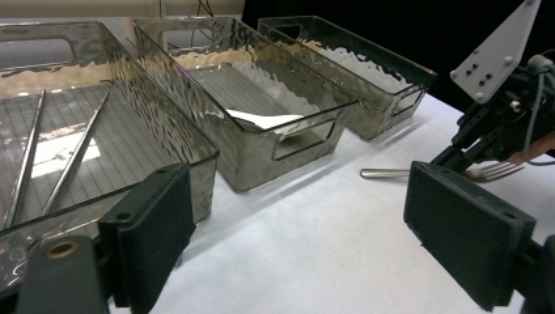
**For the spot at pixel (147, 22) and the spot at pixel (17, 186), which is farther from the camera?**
the spot at pixel (147, 22)

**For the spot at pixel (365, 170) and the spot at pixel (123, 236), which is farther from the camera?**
the spot at pixel (365, 170)

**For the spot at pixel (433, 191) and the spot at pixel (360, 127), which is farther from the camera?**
the spot at pixel (360, 127)

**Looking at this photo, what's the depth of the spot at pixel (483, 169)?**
roughly 15.0 inches

